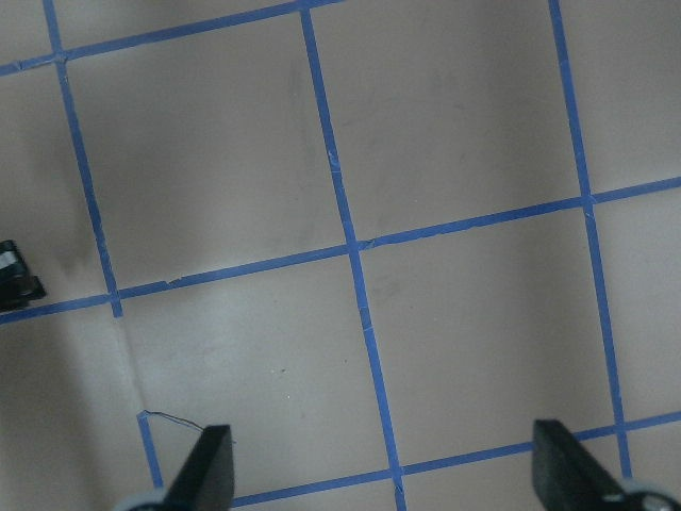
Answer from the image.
camera to the spot at pixel column 206, row 210 distance pls
In millimeters, please. No need to be exact. Reply in plain English. The spot at pixel column 206, row 210 sits 493 mm from the camera.
the depth at the spot at pixel column 587, row 267 in millimeters? No need to be exact. Reply in plain English. From where the picture was taken, the spot at pixel column 587, row 267 is about 499 mm away.
If I'm looking through this camera, how far away is the spot at pixel column 446, row 105 in millimeters? No need to be exact. Reply in plain English. From where the picture was taken, the spot at pixel column 446, row 105 is about 484 mm away.
From this vantage point, how far off is the spot at pixel column 20, row 216 in millimeters? No need to be exact. Reply in plain English. Measured from the camera, the spot at pixel column 20, row 216 is 493 mm away.
From the camera, how far is the spot at pixel column 147, row 350 in millimeters? No need to be exact. Reply in plain English. In camera coordinates, the spot at pixel column 147, row 350 has a depth of 505 mm.
How far away does the spot at pixel column 183, row 353 sit from the point where this was shot in millimeters? No need to be exact. Reply in plain English. Looking through the camera, the spot at pixel column 183, row 353 is about 505 mm away.
